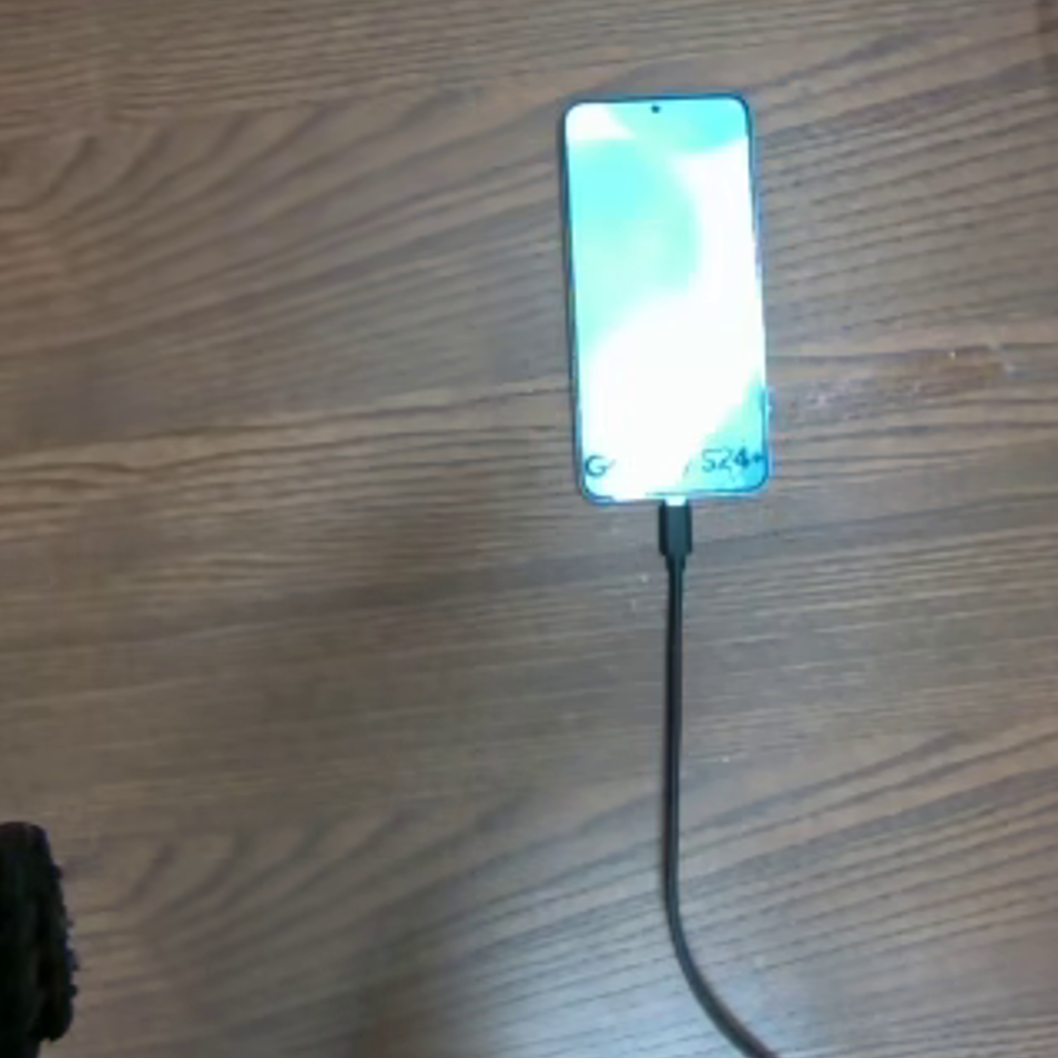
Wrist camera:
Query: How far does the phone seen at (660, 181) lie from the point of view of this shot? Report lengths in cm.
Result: Relative to the camera, the phone seen at (660, 181) sits at a depth of 42.3 centimetres.
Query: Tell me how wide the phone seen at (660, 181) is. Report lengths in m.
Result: The phone seen at (660, 181) has a width of 0.074 metres.
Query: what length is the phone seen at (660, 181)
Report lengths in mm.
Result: The length of the phone seen at (660, 181) is about 156 millimetres.
